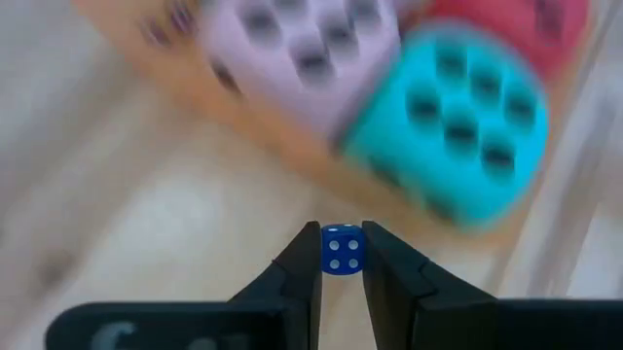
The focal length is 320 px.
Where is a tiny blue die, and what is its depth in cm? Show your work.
Position in the image: (342, 249)
Opposite edges: (343, 226), (343, 274)
Span in pixels = 274 - 226 = 48 px
Actual span: about 1.6 cm
Depth = focal length * actual span / span in pixels = 320 * 1.6 / 48 = 10.7 cm
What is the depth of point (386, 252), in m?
0.081
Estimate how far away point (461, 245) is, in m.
0.206
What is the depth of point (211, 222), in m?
0.188
